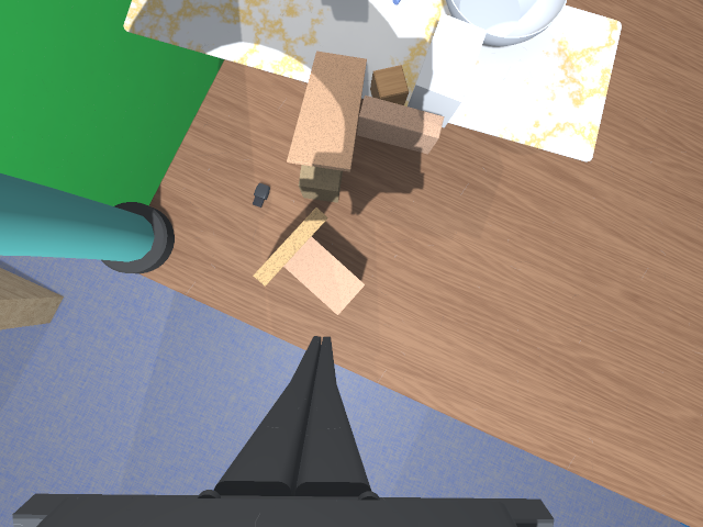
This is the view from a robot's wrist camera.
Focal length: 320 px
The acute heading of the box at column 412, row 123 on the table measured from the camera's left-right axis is 14°.
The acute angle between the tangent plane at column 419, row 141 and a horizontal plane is 90°.
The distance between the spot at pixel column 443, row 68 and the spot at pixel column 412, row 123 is 3 inches.
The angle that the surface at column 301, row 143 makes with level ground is 23°.
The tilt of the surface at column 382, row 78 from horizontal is 1°.
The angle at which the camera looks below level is 86°.
